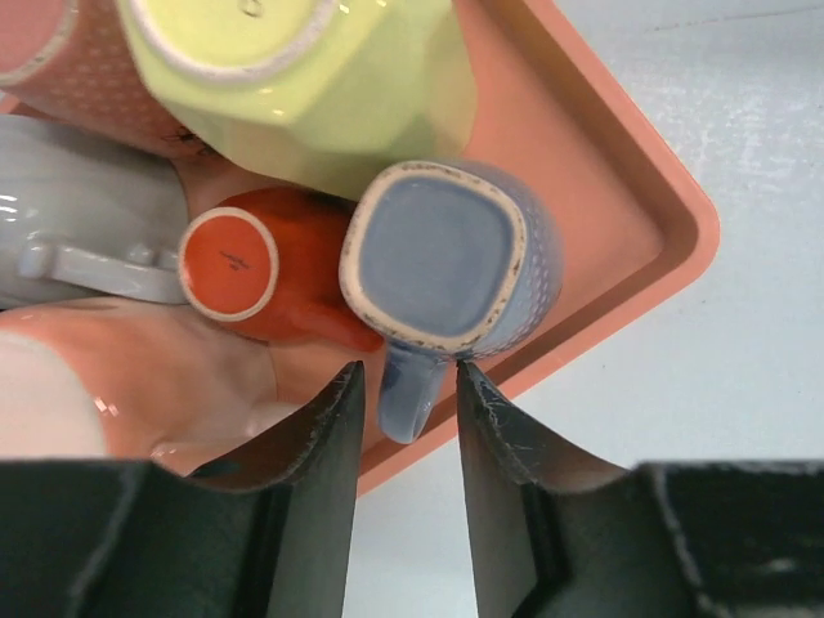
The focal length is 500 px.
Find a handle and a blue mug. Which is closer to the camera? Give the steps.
Handle: at (56, 260), depth: about 17.1 cm
Blue mug: at (453, 258), depth: about 12.3 cm
Depths: 12.3 < 17.1
Closer to the camera: blue mug
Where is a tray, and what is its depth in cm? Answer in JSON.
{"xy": [556, 122], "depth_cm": 19.3}
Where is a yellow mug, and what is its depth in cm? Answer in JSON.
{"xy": [316, 93], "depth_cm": 10.7}
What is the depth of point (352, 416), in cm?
12.4
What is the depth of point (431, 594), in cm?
24.0
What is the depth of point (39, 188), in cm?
17.0
